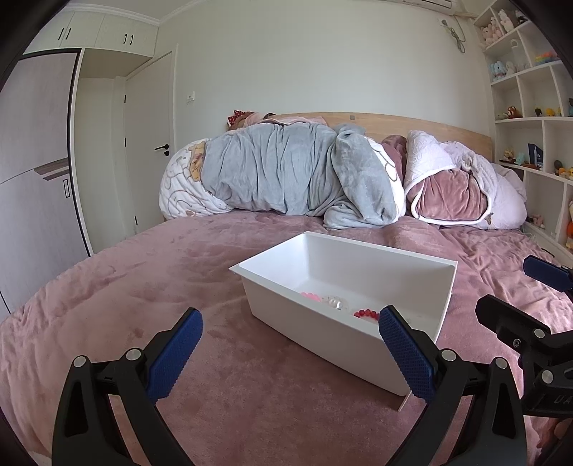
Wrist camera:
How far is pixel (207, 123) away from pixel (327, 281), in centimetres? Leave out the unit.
166.7
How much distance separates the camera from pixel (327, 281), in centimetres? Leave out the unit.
43.4
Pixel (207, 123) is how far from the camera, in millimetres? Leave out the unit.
1488
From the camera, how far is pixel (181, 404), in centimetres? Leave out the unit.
19.5
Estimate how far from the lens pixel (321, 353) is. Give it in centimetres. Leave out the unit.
26.4
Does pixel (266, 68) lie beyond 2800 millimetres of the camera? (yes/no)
No
